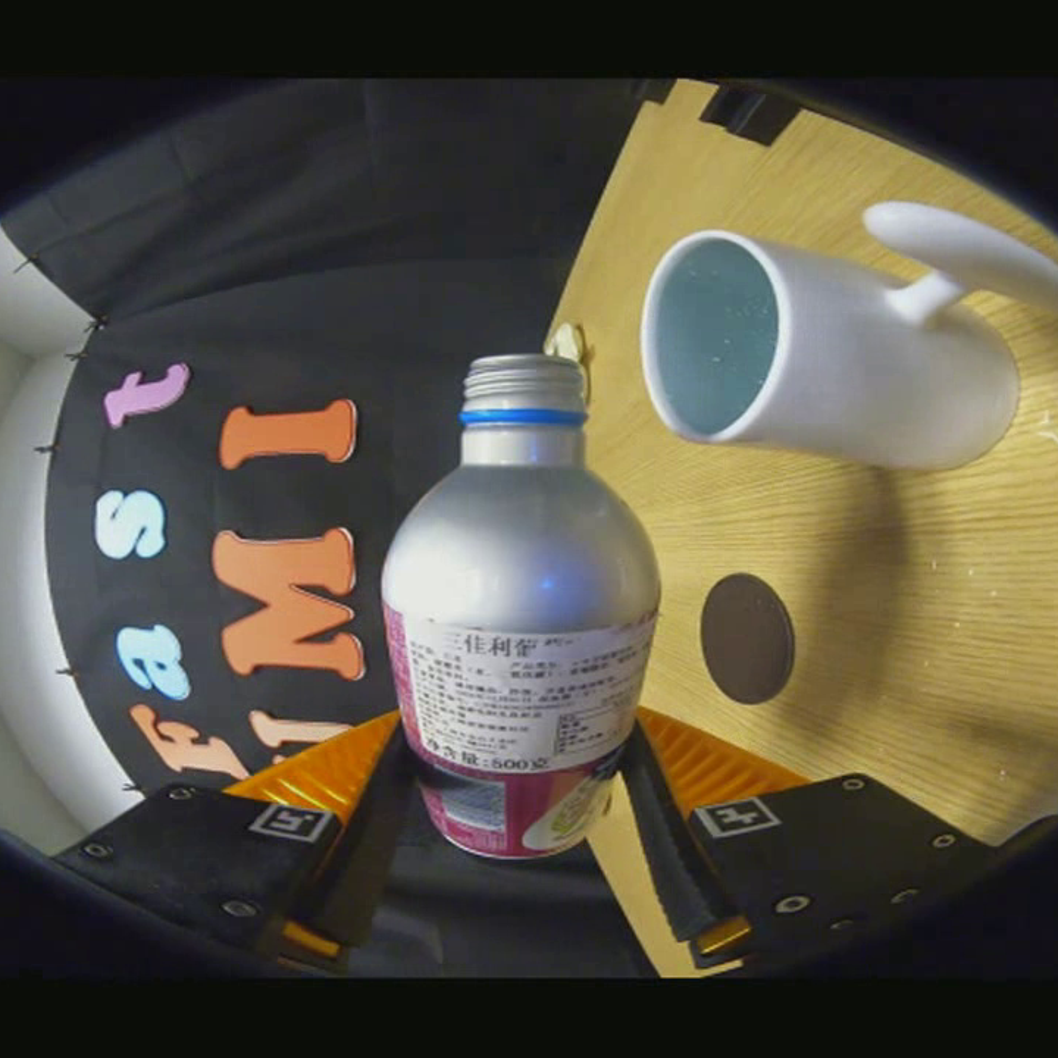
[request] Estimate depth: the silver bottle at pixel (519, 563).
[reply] It's 0.091 m away.
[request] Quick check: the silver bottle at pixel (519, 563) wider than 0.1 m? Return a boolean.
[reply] False
